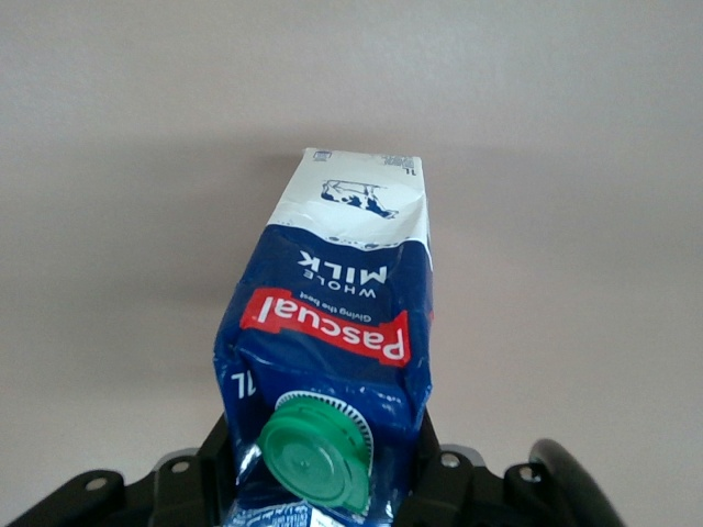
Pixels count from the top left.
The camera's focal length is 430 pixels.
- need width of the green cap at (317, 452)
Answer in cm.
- 3.1 cm or so.
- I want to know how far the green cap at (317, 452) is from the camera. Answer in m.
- I'd say 0.105 m.
